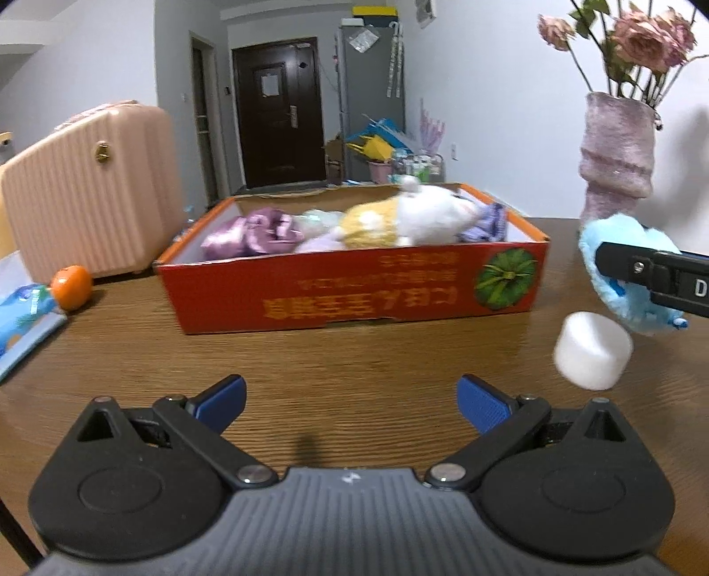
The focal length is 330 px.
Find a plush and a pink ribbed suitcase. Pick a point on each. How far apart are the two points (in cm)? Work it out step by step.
Plush: pixel (426, 215), depth ≈ 21.8 cm
Pink ribbed suitcase: pixel (94, 196), depth ≈ 31.6 cm
Difference across the image ≈ 38.9 cm
Depth difference = 31.6 - 21.8 = 9.8 cm
Distance = √(difference across the image² + depth difference²) = √(38.9² + 9.8²) = 40.1 cm
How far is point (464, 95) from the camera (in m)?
1.343
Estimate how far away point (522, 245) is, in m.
0.237
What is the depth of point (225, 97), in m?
3.483
